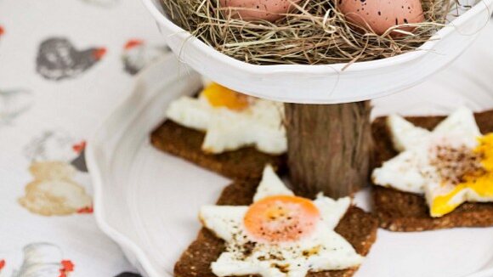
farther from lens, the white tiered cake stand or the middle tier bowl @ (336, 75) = white tiered cake stand
